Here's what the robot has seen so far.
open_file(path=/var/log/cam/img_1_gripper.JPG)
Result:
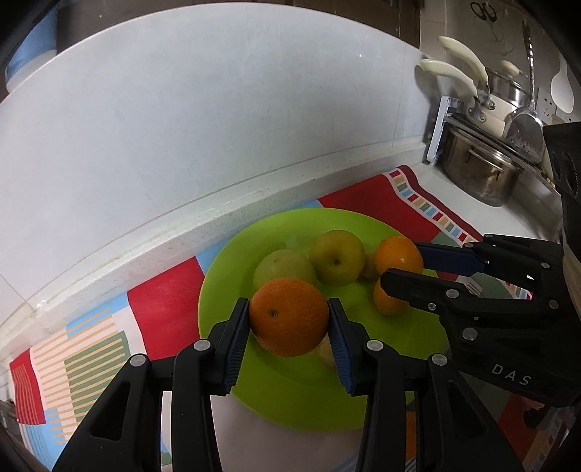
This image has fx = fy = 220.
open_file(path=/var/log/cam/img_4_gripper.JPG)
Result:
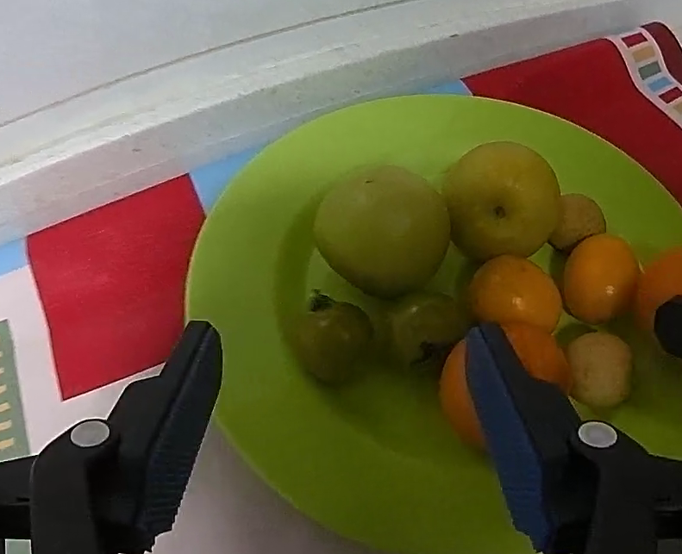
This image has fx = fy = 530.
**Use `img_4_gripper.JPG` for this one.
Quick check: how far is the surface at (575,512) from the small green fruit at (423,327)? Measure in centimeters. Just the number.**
10.6

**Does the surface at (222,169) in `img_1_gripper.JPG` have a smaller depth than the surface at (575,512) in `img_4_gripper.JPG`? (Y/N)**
N.

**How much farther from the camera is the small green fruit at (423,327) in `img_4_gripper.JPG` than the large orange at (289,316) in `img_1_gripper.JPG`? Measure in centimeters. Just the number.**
7.7

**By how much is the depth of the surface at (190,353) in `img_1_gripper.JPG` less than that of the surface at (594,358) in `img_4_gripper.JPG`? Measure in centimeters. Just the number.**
9.4

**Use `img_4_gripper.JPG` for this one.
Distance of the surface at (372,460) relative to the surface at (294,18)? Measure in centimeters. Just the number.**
19.4

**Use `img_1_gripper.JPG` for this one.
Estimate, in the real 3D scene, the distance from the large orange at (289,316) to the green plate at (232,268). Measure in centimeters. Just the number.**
11.5

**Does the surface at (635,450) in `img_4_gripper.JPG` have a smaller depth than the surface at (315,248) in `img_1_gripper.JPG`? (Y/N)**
Y.

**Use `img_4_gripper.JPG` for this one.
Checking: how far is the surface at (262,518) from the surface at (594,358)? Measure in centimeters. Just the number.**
12.2

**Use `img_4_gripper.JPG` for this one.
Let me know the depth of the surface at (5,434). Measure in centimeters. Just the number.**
17.3

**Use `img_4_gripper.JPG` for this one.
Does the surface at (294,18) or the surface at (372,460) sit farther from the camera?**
surface at (294,18)

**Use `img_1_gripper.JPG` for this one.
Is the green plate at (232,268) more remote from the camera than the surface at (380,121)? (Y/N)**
N.

